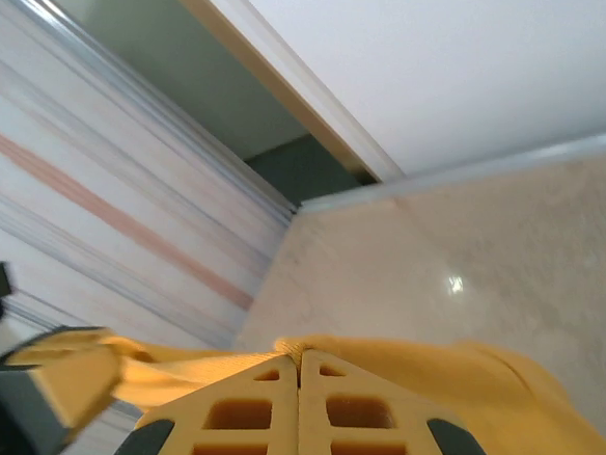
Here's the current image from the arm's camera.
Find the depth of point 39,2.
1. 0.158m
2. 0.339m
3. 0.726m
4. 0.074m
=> 3
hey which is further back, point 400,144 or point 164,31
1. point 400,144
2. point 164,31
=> 2
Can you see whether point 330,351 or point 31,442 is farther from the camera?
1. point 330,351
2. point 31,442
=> 2
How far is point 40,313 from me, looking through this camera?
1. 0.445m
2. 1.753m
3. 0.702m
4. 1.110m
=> 3
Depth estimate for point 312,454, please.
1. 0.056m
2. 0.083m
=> 1
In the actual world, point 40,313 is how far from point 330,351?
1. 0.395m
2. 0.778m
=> 2
